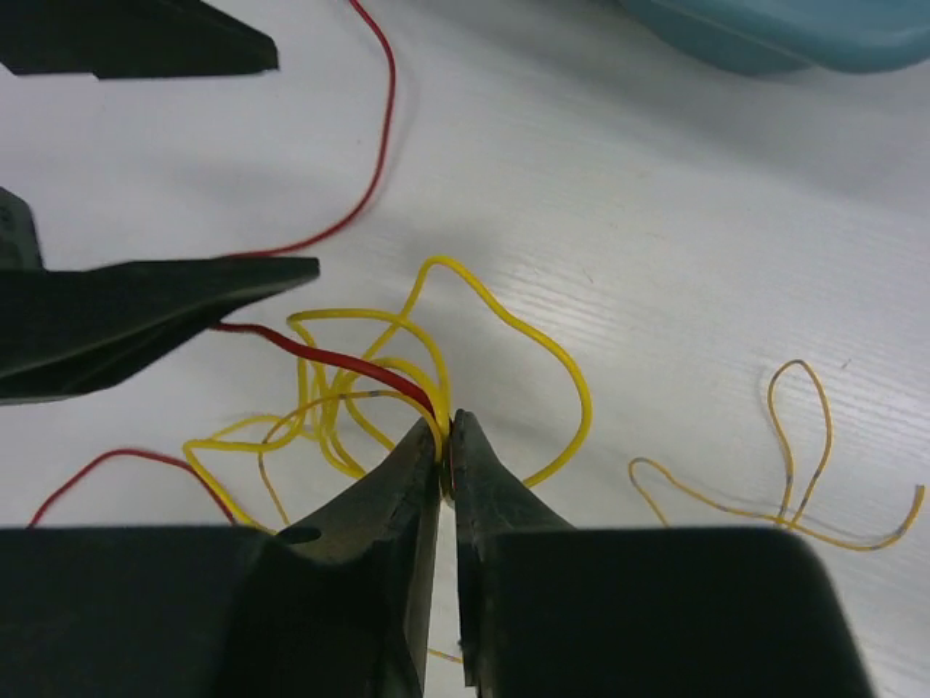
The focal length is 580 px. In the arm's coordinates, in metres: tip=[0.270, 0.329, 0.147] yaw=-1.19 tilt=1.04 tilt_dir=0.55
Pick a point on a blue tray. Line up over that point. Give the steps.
Blue tray: at (750, 37)
Spot straight below the gripper: (535, 428)
Error right in the image ≈ 0.088 m
Error up in the image ≈ 0.119 m
Image right, in the arm's axes = (cos(yaw), sin(yaw)) = (cos(-1.19), sin(-1.19)) = (0.372, -0.928)
Image up, in the arm's axes = (-sin(yaw), cos(yaw)) = (0.928, 0.372)
Move = error right · image right + error up · image up = 0.088 · (0.372, -0.928) + 0.119 · (0.928, 0.372) = (0.143, -0.037) m
Target = tip + move = (0.270, 0.329) + (0.143, -0.037) = (0.413, 0.292) m
Distance to move = √(0.143² + (-0.037)²) = 0.148 m
Already lined up (within 0.02 m)? 0.148 ≥ 0.02, so no
